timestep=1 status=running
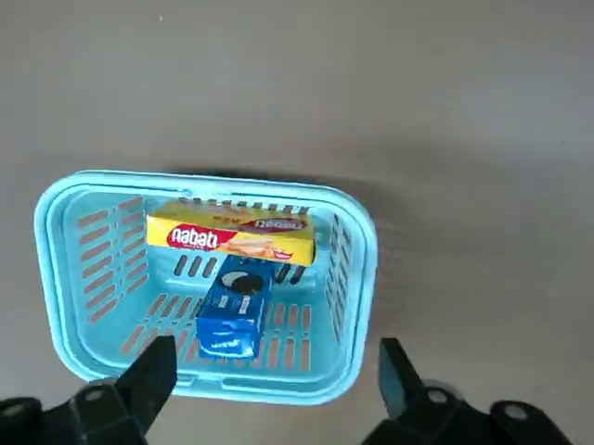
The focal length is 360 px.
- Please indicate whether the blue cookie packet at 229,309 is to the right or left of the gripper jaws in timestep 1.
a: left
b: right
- a
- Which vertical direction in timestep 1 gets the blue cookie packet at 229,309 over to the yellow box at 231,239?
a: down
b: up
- b
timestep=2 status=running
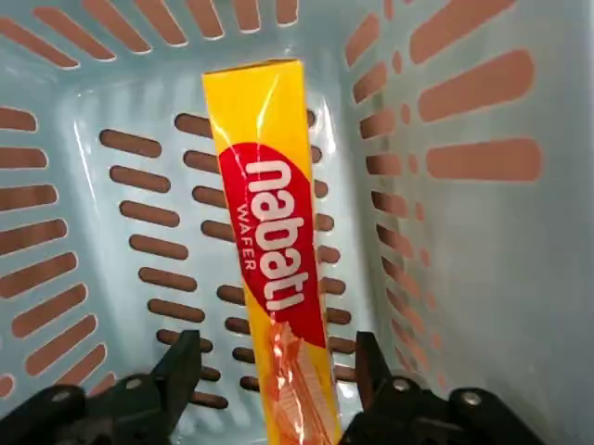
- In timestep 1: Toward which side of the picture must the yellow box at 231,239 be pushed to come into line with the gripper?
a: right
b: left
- a
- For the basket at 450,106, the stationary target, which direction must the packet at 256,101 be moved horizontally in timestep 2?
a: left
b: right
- b
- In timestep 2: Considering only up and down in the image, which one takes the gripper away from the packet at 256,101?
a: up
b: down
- b
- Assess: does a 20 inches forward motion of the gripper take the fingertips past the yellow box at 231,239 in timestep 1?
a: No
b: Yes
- b
